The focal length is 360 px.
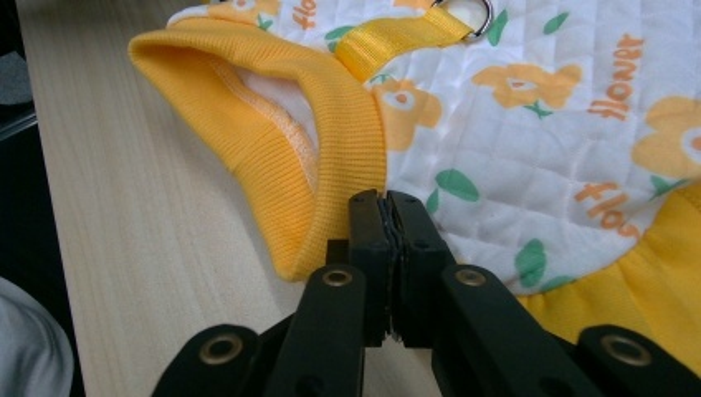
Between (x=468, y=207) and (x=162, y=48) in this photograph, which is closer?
(x=468, y=207)

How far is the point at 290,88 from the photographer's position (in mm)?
105

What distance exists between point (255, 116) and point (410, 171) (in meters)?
0.05

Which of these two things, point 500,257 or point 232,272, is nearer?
point 500,257

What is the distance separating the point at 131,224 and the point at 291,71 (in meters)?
0.09

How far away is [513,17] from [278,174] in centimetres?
12.1

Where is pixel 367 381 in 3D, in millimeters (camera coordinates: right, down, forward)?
(5, 54, 106)

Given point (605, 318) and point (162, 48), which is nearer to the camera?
point (605, 318)

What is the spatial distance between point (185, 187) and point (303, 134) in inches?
2.74

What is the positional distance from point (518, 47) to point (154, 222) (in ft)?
0.52

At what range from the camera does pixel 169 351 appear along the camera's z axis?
11.8 centimetres

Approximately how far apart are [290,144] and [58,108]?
149mm

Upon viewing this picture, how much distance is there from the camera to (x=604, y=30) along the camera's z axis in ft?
0.43

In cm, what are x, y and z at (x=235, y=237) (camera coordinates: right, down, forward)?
(-4.2, 1.4, 13.2)

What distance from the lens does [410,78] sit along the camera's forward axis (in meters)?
0.11

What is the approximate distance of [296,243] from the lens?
96 mm

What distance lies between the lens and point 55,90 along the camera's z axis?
0.595 ft

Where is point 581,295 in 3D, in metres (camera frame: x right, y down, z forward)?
(0.058, 0.024, 0.090)

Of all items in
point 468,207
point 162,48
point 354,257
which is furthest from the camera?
point 162,48

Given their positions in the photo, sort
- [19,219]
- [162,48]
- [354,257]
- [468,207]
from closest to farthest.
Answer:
[354,257] < [468,207] < [162,48] < [19,219]

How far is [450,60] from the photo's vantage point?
0.12m

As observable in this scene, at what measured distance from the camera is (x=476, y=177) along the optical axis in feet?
0.33

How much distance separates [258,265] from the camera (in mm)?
127
